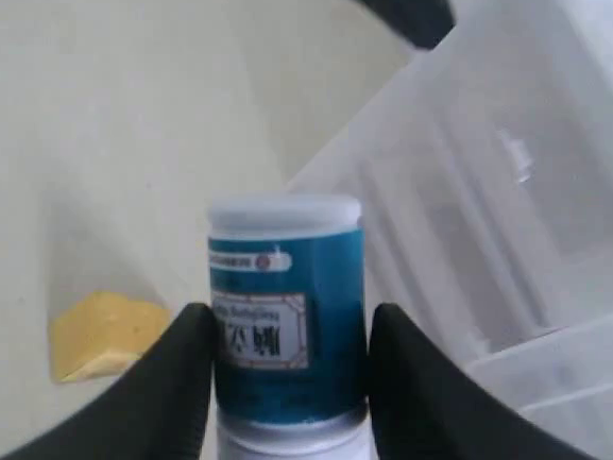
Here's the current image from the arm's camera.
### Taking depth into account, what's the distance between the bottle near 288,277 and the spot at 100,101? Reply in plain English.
Roughly 31.9 centimeters.

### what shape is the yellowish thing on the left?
roughly a chunky block

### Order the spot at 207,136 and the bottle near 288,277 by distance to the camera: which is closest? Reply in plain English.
The nearer one is the bottle near 288,277.

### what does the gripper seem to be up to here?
it seems to be picking up or moving a bottle-like container near a clear bin.

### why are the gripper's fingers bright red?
they aren't red, the fingers are black.

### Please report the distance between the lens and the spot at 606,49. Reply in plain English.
It's roughly 24.3 centimeters from the lens.

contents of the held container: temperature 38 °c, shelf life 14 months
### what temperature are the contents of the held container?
the contents are at 38 °c.

